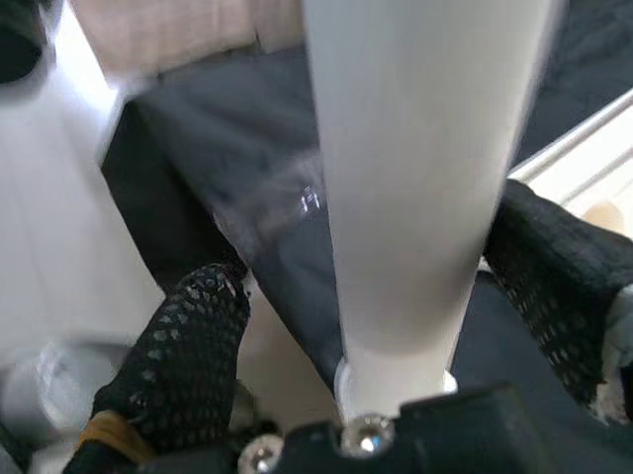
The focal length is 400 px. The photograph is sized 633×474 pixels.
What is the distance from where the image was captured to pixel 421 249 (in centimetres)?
7.8

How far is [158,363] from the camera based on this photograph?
6.8 centimetres

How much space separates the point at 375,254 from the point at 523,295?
0.029 metres

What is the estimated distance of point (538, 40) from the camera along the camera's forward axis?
0.213 ft

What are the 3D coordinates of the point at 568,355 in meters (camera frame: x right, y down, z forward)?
(0.043, 0.021, 0.068)

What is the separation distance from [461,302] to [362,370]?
0.127 ft

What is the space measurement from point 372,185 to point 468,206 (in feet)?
0.061

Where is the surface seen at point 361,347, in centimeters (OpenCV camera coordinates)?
(1.2, 3.1, 10.8)

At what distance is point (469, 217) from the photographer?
0.076m

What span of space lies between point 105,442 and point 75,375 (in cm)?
31.0

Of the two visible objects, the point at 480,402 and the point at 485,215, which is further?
the point at 485,215

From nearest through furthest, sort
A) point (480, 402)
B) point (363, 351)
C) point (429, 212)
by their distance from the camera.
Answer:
point (480, 402)
point (429, 212)
point (363, 351)

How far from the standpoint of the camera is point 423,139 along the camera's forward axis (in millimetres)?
65

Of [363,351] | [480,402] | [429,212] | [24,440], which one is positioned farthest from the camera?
[24,440]

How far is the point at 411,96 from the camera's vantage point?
2.43 inches

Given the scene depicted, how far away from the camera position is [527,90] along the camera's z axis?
69 mm

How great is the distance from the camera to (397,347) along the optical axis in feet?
0.327

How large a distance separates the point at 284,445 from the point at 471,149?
5.5cm

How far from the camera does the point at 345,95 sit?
66 mm

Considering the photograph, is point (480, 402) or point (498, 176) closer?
point (480, 402)

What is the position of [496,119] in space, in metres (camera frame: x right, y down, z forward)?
(0.030, -0.019, 0.067)

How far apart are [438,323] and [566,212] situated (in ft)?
0.121

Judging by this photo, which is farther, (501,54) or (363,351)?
(363,351)
